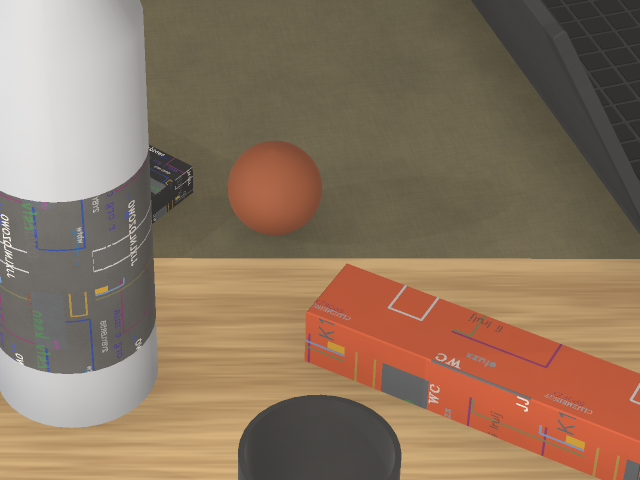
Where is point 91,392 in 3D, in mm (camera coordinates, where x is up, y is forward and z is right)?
(-80, 1017, -120)

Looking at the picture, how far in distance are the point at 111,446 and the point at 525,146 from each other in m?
0.359

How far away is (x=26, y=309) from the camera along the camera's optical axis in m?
0.981

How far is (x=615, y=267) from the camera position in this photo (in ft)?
3.743

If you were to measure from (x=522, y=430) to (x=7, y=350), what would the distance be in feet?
0.896

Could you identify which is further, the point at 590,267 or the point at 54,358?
the point at 590,267

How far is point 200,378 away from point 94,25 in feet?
0.824

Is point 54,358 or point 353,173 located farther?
point 353,173

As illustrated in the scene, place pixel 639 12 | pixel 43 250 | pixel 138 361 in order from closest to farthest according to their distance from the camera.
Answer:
pixel 43 250 → pixel 138 361 → pixel 639 12

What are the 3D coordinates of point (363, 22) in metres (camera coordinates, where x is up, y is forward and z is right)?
(0.149, 1.331, 0.030)

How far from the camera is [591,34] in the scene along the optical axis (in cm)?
130.4

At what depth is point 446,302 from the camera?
41.65 inches

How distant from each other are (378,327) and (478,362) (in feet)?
0.191

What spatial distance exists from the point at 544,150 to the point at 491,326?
0.215 metres

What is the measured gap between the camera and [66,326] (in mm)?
984

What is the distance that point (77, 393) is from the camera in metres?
1.015

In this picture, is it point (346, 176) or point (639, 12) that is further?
point (639, 12)

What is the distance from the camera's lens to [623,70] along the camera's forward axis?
50.05 inches

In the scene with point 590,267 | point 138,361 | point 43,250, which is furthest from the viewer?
point 590,267

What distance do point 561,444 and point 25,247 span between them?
11.62 inches

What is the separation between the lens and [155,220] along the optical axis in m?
1.161

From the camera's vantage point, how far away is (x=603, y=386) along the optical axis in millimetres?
1011

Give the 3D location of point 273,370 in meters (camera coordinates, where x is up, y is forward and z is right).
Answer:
(-0.072, 1.068, -0.026)
